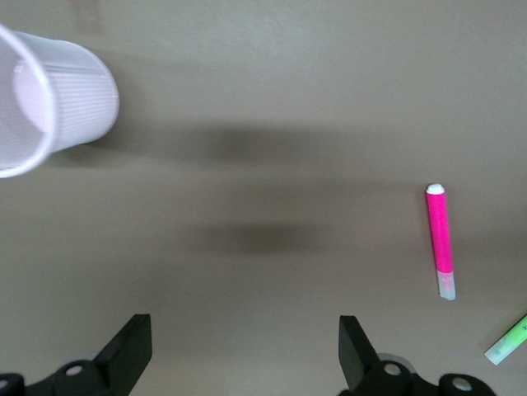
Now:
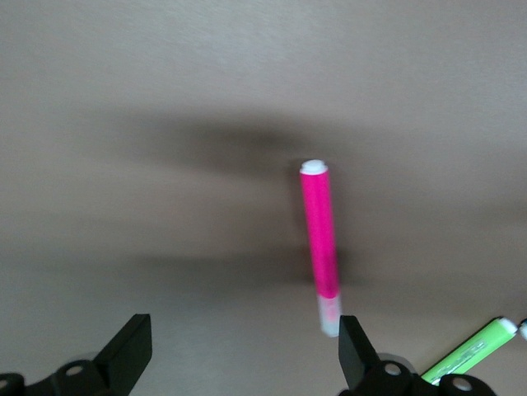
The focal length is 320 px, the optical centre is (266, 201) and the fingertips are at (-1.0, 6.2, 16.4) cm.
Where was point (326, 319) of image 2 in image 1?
[445, 287]
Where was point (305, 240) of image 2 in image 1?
[428, 238]
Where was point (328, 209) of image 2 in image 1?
[446, 215]
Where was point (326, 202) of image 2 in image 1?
[445, 211]
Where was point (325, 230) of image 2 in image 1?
[445, 229]
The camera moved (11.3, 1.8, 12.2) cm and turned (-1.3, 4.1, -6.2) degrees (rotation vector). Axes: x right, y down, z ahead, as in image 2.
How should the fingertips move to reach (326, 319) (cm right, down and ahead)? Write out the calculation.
In image 1: (445, 287)
Lens distortion: small
With the camera's turn undone = (445, 287) rotated by (1.3, -4.1, 6.2) degrees = (406, 293)
Parallax in x = 406 − 326 = 80 px
Pixels from centre = 406 − 266 = 140 px
Depth = (focal length × move right − pixels from centre × move ahead) ÷ parallax = (320 × 11.3 − 140 × 12.2) ÷ 80 = (3616 − 1708) ÷ 80 = 1908 ÷ 80 = 23.9 cm
Right of the camera = (x − centre x) × depth ÷ focal length = (326 − 266) × 23.9 ÷ 320 = 4.5 cm
Down from the camera = (y − centre y) × depth ÷ focal length = (319 − 201) × 23.9 ÷ 320 = 8.8 cm
Offset = (right, down, depth) − fingertips = (4.5, 8.8, 23.9) − (-1.0, 6.2, 16.4) = (5.5, 2.6, 7.5) cm
Between the fingers? no
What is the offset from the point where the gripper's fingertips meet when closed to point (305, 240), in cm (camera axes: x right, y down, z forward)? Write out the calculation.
In image 1: (428, 238)
Lens distortion: small
With the camera's turn undone = (428, 238) rotated by (1.3, -4.1, 6.2) degrees = (396, 245)
Parallax in x = 396 − 305 = 91 px
Pixels from centre = 396 − 266 = 130 px
Depth = (focal length × move right − pixels from centre × move ahead) ÷ parallax = (320 × 11.3 − 130 × 12.2) ÷ 91 = (3616 − 1586) ÷ 91 = 2030 ÷ 91 = 22.3 cm
Right of the camera = (x − centre x) × depth ÷ focal length = (305 − 266) × 22.3 ÷ 320 = 2.7 cm
Down from the camera = (y − centre y) × depth ÷ focal length = (240 − 201) × 22.3 ÷ 320 = 2.7 cm
Offset = (right, down, depth) − fingertips = (2.7, 2.7, 22.3) − (-1.0, 6.2, 16.4) = (3.7, -3.5, 5.9) cm
Between the fingers? no
